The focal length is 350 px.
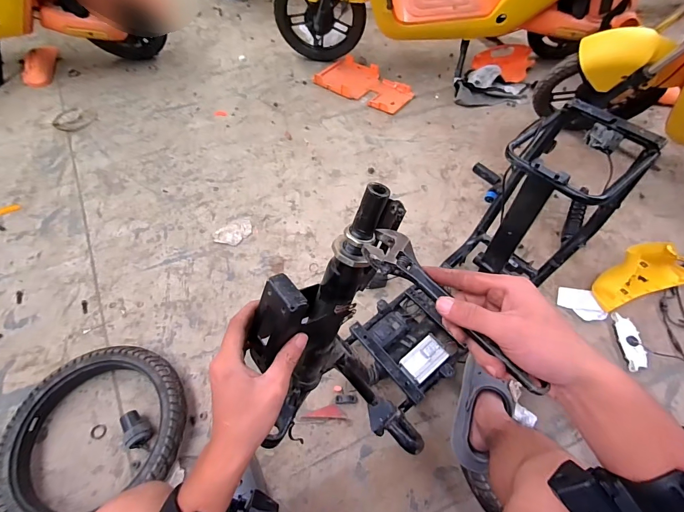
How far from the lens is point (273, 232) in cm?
110.0

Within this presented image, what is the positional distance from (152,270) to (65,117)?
84.9cm

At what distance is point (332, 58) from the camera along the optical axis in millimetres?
1645

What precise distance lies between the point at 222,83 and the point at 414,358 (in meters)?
1.42

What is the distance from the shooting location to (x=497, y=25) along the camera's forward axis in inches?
56.95

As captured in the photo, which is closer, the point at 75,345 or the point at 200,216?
the point at 75,345

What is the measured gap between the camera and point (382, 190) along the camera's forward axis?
32.7 centimetres

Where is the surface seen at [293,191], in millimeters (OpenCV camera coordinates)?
(-169, -222, 1197)

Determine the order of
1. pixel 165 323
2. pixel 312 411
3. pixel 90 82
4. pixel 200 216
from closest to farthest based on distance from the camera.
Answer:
1. pixel 312 411
2. pixel 165 323
3. pixel 200 216
4. pixel 90 82

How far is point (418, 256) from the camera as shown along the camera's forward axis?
1.08 meters

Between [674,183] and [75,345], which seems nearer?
[75,345]

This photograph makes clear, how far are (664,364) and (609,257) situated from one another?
13.42 inches

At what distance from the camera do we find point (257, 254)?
1050 millimetres

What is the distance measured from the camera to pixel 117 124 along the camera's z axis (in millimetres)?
1332

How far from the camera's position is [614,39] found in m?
1.04

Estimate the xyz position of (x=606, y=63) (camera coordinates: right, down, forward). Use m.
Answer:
(0.819, -0.596, 1.074)

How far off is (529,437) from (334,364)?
28.0cm

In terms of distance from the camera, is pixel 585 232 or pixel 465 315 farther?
pixel 585 232

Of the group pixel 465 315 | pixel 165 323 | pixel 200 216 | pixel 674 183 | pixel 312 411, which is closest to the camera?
pixel 465 315

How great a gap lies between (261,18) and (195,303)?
1.68m

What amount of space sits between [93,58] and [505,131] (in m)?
1.85

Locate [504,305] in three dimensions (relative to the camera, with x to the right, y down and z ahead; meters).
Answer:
(0.135, 0.041, 0.289)

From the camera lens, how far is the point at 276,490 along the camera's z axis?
0.72 metres
